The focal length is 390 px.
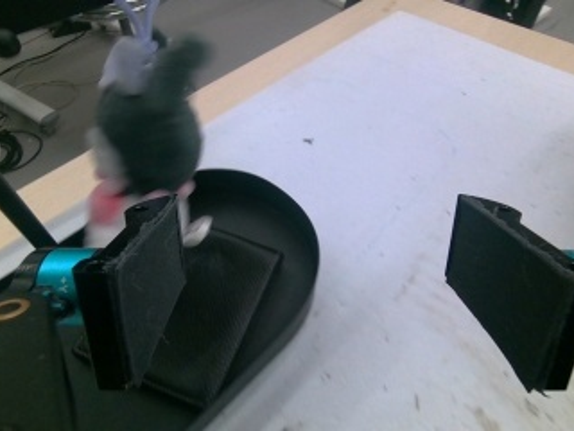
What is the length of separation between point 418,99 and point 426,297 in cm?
23.0

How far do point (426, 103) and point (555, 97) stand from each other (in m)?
0.140

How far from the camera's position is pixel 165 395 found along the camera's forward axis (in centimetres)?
22.7

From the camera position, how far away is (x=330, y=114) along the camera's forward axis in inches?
15.60

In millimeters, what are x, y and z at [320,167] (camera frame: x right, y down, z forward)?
(29, -42, 349)

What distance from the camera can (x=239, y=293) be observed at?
0.841ft

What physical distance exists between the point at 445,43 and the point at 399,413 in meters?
0.434

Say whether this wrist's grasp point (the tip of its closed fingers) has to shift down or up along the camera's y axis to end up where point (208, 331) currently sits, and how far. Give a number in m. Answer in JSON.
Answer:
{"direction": "down", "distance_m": 0.065}

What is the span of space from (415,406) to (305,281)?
3.92 inches

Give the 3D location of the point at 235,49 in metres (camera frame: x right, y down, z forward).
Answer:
(-0.220, -0.713, 1.665)

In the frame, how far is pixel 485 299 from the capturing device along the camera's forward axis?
9.1 cm

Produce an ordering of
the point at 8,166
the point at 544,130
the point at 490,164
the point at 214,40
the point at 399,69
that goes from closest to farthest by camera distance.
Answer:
the point at 490,164 < the point at 544,130 < the point at 399,69 < the point at 8,166 < the point at 214,40

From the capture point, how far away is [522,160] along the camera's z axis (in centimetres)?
35.6

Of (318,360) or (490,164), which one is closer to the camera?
(318,360)

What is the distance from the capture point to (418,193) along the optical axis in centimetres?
33.2

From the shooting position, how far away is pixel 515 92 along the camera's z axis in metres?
0.419

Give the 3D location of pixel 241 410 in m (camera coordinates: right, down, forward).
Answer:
(-0.027, 0.115, 0.228)

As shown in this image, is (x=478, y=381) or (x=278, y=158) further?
(x=278, y=158)

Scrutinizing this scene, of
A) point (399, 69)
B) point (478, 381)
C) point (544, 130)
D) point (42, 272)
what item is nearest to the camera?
point (42, 272)

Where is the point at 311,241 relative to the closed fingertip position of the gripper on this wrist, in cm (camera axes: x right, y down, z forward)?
(0.9, 1.0, 15.7)

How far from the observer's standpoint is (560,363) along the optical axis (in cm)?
7.2

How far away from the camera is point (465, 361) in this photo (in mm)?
246

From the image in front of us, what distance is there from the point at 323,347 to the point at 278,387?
38 millimetres

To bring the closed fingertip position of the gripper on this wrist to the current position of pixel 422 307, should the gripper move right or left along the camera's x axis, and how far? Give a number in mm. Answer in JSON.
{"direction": "right", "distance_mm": 85}

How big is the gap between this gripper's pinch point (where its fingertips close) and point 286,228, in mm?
181

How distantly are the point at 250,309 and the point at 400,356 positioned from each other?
10.0 cm

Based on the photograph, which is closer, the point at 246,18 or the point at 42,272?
the point at 42,272
